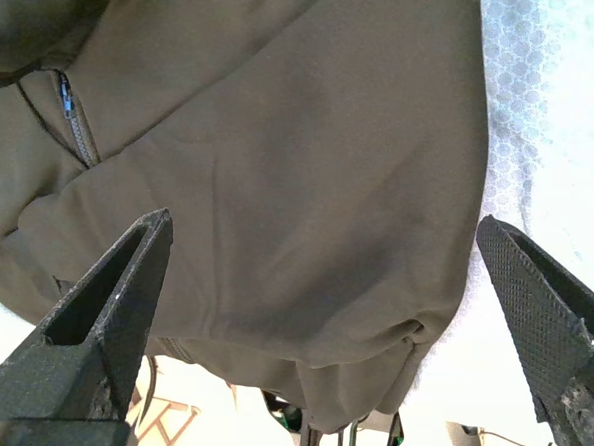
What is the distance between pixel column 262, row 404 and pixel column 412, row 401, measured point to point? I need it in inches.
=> 29.1 in.
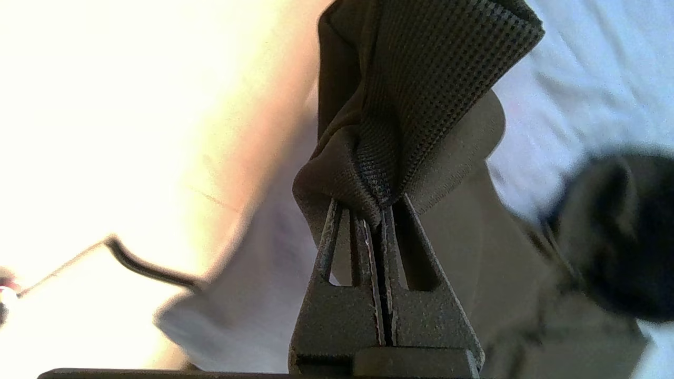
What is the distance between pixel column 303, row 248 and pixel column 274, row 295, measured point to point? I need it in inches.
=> 2.3 in.
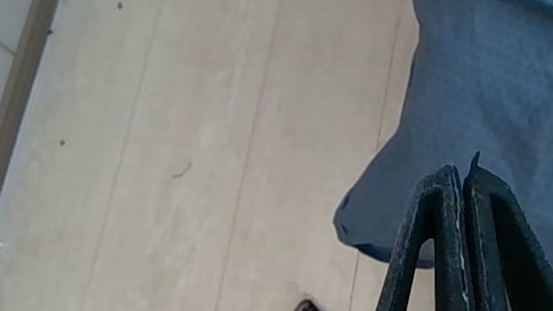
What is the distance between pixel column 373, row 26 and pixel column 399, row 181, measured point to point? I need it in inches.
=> 17.0 in.
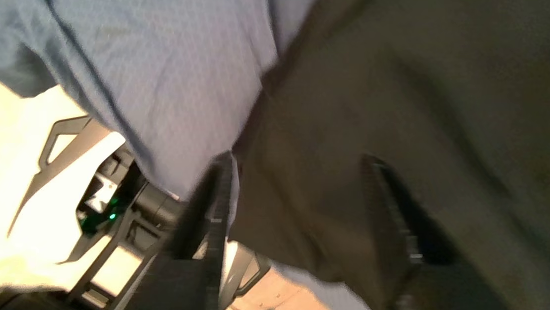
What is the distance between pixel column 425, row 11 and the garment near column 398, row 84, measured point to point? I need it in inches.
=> 2.0 in.
